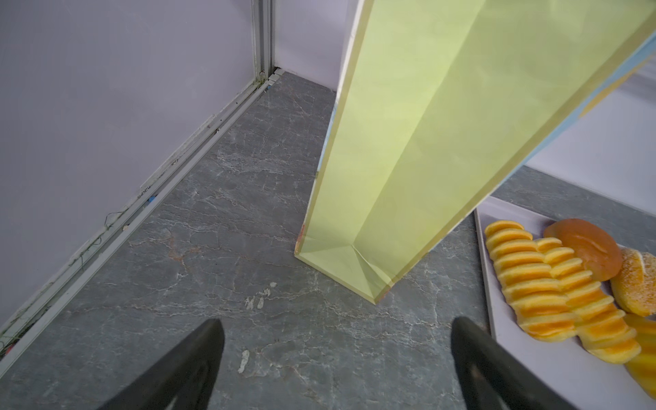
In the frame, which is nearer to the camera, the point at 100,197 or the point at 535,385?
the point at 535,385

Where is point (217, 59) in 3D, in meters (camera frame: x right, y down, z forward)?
(-0.199, -0.229, 0.397)

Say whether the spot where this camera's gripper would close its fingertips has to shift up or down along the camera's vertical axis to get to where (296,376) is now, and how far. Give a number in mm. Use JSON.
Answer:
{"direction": "down", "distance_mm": 102}

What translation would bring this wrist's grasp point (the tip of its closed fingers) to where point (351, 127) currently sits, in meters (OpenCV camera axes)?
(0.012, -0.094, 0.047)

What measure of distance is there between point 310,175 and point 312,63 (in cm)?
29.2

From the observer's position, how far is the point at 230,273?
0.833 feet

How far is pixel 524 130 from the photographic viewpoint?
10.3cm

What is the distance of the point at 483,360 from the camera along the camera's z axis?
0.075 m

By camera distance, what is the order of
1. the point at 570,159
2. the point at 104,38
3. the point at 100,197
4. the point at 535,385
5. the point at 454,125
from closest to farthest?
the point at 535,385, the point at 454,125, the point at 104,38, the point at 100,197, the point at 570,159

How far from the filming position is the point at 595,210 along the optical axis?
0.465 m

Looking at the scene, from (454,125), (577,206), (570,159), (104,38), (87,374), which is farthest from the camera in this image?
(570,159)

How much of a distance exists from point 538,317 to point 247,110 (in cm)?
50.1

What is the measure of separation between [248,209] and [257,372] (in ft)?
0.555

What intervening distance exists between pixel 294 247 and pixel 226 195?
114mm

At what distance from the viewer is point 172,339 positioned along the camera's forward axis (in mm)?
212

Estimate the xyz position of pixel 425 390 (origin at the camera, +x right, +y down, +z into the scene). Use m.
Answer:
(0.094, 0.177, 0.232)

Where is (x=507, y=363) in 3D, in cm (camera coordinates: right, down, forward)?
(5.3, 4.5, 6.9)

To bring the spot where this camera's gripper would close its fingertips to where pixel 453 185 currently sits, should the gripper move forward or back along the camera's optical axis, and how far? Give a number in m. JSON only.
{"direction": "forward", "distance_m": 0.044}

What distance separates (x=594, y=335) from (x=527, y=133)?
337 mm

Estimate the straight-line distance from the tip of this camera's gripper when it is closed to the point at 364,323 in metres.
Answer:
0.181

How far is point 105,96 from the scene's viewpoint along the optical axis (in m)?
0.252

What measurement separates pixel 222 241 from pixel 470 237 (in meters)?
0.354

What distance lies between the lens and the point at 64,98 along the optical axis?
0.724 ft

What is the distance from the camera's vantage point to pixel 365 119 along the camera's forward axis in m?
0.136

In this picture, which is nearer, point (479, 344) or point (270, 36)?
point (479, 344)

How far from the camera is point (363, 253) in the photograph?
239 millimetres

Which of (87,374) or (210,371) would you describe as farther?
(87,374)
